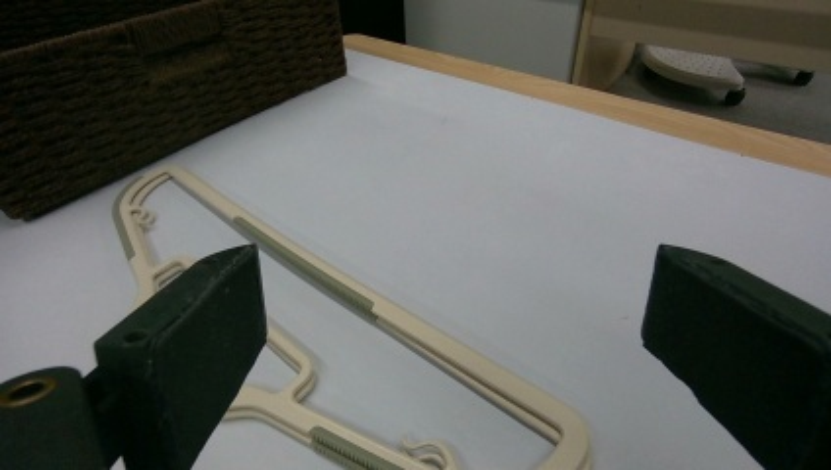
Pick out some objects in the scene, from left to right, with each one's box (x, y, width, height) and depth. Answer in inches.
- dark brown wicker basket: [0, 0, 345, 219]; 14.1 in
- beige plastic clothes hanger: [114, 166, 478, 304]; 8.6 in
- office chair: [641, 45, 172, 61]; 62.4 in

